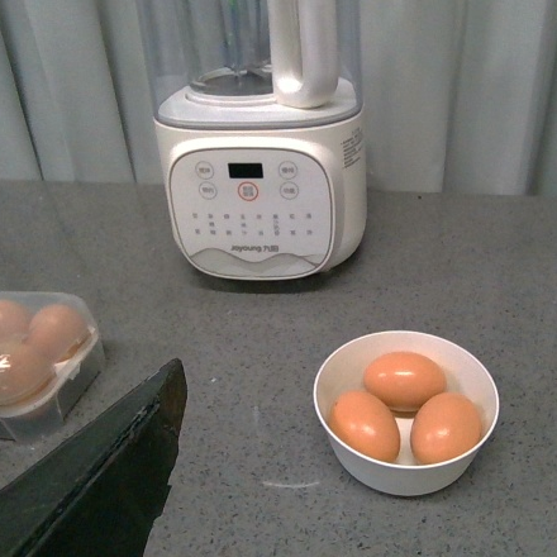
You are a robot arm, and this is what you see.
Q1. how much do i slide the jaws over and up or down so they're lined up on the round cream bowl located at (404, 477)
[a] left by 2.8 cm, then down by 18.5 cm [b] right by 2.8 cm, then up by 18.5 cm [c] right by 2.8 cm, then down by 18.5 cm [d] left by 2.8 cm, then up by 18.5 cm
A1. [c]

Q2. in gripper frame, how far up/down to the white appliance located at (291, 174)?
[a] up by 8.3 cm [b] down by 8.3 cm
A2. [b]

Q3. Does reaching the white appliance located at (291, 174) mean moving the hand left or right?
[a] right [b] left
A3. [b]

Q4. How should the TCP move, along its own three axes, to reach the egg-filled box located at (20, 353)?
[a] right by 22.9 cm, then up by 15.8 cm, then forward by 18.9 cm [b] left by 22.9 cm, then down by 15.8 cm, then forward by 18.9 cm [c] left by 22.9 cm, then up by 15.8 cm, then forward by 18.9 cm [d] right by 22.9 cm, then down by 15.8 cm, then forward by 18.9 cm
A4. [b]

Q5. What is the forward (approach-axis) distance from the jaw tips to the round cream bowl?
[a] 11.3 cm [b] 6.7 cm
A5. [a]

